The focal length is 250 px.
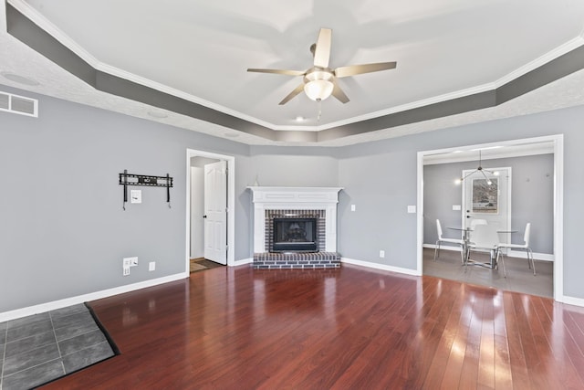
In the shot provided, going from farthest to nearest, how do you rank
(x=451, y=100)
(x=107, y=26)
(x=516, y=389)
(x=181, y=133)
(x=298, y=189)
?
(x=298, y=189) → (x=181, y=133) → (x=451, y=100) → (x=107, y=26) → (x=516, y=389)

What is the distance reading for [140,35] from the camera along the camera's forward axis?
229cm

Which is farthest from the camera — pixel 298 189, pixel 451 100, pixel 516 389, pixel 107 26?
pixel 298 189

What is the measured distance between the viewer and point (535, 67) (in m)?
2.71

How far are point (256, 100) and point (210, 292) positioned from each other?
283cm

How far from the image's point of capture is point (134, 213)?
3693 mm

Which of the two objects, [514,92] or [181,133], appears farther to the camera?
[181,133]

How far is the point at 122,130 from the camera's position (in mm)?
3568

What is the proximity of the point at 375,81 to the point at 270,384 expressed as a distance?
10.7 ft

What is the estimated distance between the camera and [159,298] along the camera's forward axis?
11.1 ft

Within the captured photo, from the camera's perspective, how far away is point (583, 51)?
7.64ft

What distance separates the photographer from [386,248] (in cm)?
479

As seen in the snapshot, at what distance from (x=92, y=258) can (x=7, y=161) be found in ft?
4.55

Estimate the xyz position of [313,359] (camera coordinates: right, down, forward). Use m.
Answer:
(0.18, 1.35, 2.09)

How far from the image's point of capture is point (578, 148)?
3.22 metres

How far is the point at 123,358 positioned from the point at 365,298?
2.70 meters

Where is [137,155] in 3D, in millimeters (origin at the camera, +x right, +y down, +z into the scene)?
(-2255, -572, 3717)

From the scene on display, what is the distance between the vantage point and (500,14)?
2.01m

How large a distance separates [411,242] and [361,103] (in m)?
2.53

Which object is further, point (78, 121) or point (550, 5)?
point (78, 121)

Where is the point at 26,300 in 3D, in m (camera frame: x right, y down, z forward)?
(-2.94, 1.17, 2.82)

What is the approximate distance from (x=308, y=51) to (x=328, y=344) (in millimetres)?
2773

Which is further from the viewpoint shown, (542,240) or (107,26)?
(542,240)
